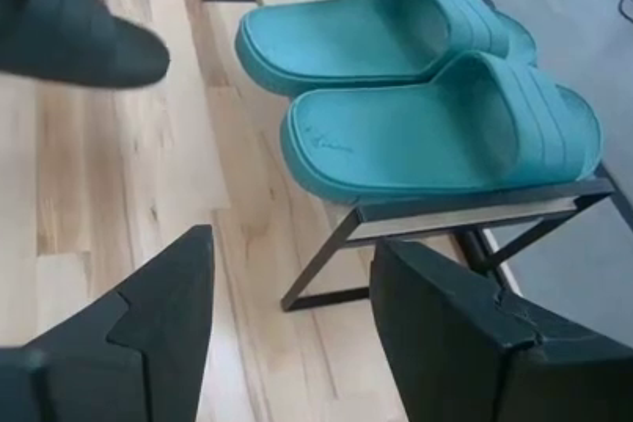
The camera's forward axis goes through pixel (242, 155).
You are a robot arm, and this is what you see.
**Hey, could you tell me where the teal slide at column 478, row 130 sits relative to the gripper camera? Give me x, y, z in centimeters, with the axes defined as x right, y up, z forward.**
(16.7, 1.7, 36.1)

